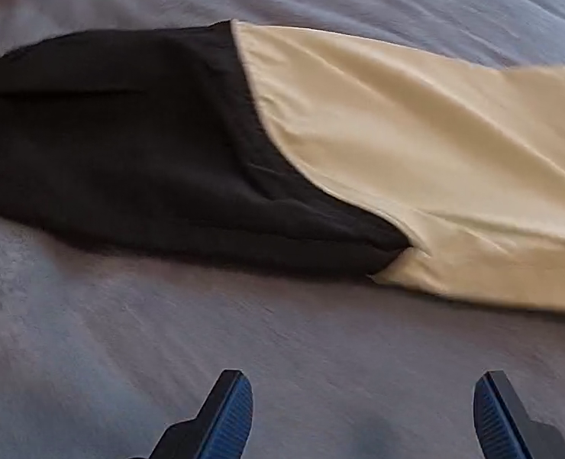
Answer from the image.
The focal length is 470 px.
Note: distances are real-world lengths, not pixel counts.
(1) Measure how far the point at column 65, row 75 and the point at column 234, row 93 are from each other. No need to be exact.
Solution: 9 cm
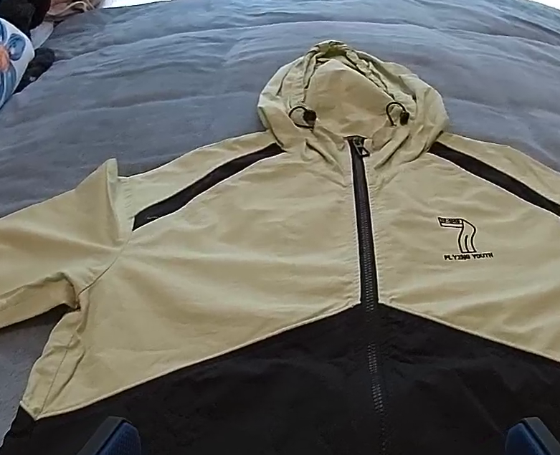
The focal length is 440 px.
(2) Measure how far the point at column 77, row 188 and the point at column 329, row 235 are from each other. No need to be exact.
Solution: 32 cm
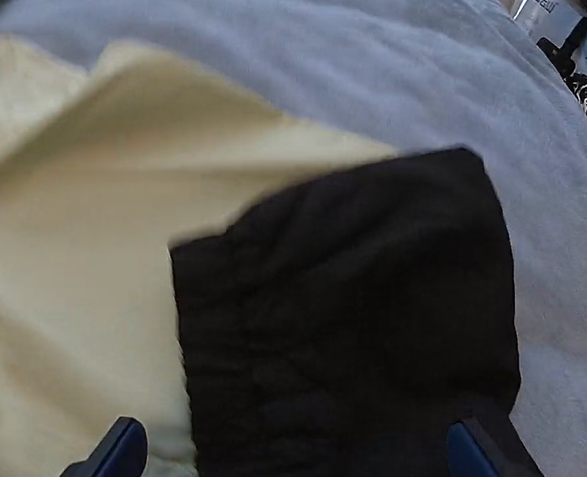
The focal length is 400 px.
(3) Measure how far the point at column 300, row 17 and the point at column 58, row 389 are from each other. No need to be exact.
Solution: 32 cm
